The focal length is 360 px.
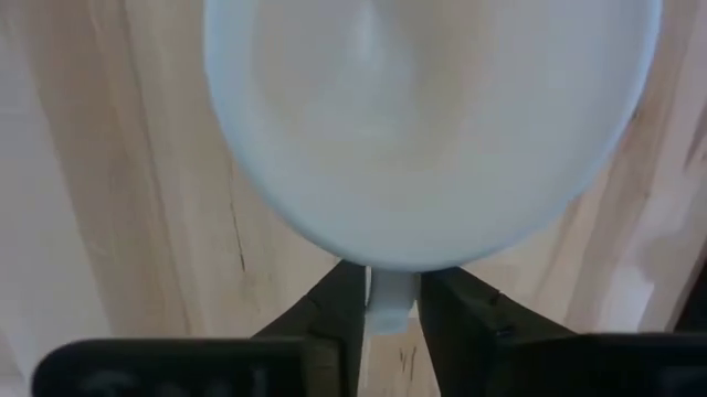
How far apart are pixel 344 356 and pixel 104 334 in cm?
17.2

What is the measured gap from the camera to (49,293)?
16.4 centimetres

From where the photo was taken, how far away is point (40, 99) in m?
0.13

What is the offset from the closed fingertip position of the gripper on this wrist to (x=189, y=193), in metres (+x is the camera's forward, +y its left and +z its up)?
(0.049, 0.084, 0.021)

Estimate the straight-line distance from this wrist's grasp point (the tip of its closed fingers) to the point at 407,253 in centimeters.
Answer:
3.2

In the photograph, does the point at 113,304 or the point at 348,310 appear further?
the point at 113,304

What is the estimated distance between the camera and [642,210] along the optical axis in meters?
0.21

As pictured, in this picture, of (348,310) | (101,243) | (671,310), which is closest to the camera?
(348,310)

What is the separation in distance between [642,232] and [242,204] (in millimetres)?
235

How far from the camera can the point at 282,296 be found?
188mm

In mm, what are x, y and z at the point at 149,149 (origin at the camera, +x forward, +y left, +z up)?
(148, 85, 21)

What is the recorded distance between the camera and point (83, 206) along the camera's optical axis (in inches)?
5.99

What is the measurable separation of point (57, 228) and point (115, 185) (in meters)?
0.03

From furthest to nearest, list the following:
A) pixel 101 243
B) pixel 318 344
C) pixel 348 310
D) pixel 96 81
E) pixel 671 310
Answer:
pixel 671 310 > pixel 101 243 > pixel 96 81 > pixel 348 310 > pixel 318 344

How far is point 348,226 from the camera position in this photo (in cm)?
7.8

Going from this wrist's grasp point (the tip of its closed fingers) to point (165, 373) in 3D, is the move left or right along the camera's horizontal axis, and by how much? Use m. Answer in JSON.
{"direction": "left", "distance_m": 0.030}

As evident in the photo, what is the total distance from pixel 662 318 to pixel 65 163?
367 millimetres

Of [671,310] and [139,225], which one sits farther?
[671,310]

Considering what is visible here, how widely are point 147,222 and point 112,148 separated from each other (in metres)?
0.04

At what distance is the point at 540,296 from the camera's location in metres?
0.22

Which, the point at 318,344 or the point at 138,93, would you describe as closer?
the point at 318,344

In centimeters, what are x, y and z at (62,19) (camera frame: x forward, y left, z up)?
(12.6, 10.4, 6.5)

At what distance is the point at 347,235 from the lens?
3.04 inches

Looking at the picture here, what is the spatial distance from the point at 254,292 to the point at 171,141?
3.32 inches

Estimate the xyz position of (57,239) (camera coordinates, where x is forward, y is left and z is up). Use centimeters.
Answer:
(15.5, 13.0, -1.8)

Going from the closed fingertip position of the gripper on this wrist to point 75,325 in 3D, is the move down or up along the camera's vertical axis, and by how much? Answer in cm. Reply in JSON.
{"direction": "down", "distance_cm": 4.3}

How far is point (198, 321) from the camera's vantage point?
0.18 metres
